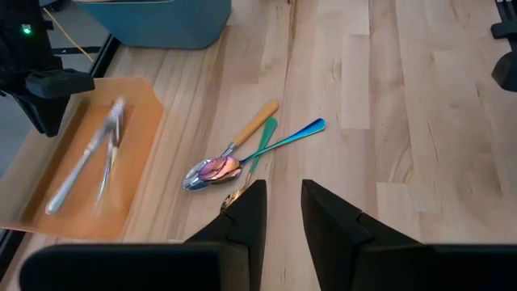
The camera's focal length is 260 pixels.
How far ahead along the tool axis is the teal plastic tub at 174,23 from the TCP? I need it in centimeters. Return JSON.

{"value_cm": 40.6}

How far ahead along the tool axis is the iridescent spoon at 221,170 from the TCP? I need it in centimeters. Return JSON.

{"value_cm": 24.1}

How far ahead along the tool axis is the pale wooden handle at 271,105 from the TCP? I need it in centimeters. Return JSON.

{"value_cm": 32.7}

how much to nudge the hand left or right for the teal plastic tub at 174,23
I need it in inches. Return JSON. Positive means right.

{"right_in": -6.4}

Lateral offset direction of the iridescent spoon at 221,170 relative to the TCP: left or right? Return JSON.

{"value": "left"}

